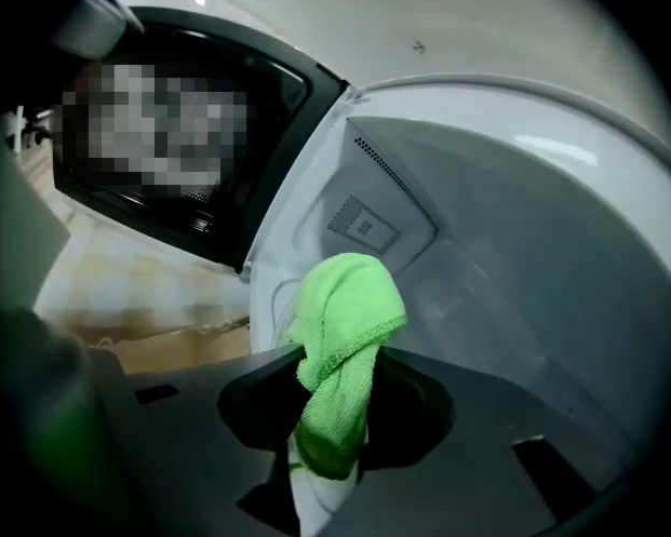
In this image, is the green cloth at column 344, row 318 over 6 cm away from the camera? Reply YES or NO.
YES.
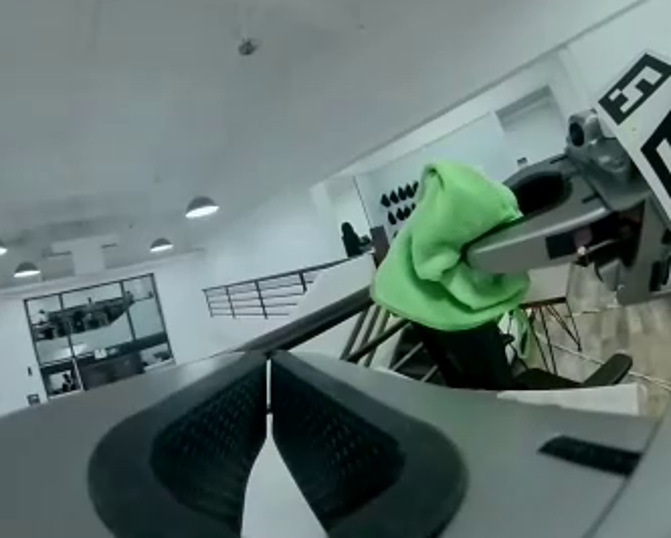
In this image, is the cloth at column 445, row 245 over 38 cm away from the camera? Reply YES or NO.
NO.
